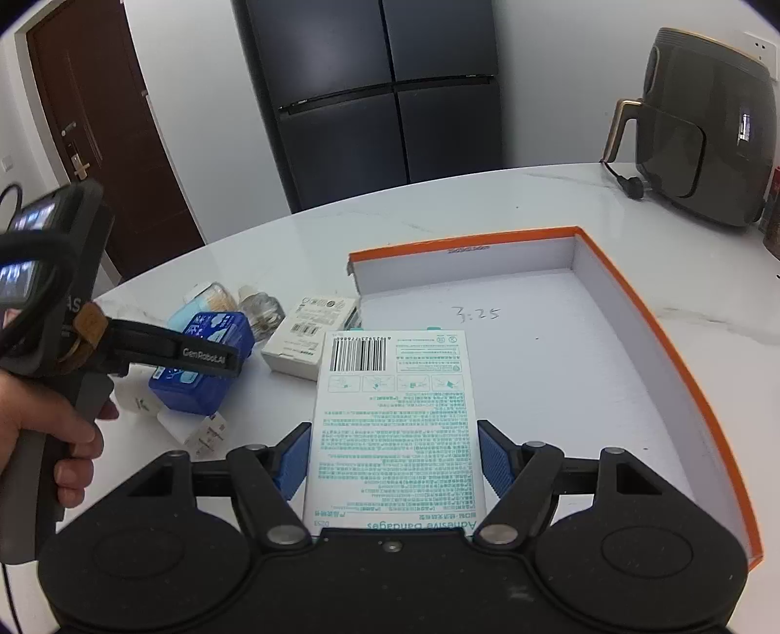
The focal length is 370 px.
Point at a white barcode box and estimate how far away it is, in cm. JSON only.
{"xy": [394, 459], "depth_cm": 12.3}
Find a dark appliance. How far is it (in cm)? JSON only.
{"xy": [375, 95], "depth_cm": 101.8}
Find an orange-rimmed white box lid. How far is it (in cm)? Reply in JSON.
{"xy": [575, 366], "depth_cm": 25.9}
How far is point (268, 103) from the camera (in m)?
0.970
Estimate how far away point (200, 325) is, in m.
0.277
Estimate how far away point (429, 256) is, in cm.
32.9
